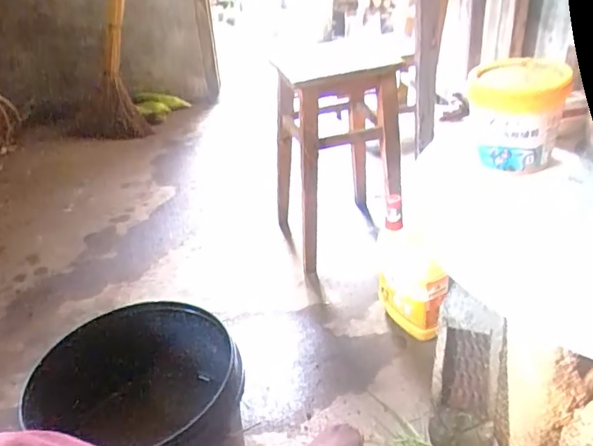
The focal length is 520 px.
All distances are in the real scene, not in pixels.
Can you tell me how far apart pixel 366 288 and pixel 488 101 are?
2.094 ft

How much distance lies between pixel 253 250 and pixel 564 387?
89.5cm

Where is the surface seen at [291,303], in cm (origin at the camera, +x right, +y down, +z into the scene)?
(-1.1, 17.6, 113.6)

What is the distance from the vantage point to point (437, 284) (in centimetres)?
91.9

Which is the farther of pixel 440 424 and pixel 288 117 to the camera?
pixel 288 117

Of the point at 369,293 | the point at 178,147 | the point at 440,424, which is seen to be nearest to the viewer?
the point at 440,424

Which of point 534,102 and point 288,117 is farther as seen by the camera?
point 288,117

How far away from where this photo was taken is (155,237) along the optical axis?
1484 mm

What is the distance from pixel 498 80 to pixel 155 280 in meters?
0.942

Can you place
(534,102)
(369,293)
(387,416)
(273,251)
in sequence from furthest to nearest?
(273,251)
(369,293)
(387,416)
(534,102)

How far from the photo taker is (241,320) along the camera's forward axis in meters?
1.106

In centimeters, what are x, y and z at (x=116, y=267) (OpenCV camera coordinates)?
(-49.4, 12.1, 142.2)

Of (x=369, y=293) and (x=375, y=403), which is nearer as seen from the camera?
(x=375, y=403)

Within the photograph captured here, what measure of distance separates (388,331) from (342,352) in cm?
10.9

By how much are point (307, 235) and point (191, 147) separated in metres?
1.198

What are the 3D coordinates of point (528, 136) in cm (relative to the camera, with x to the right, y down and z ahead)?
(28.5, -10.6, 63.7)

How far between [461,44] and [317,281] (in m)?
0.712

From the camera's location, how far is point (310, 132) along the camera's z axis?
3.423 ft

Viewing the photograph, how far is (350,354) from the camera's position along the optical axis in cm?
100.1

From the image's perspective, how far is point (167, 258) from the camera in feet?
4.499

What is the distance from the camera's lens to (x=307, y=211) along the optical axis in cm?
113.9

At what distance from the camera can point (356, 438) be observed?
758 millimetres

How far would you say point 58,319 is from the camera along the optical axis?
4.018 feet
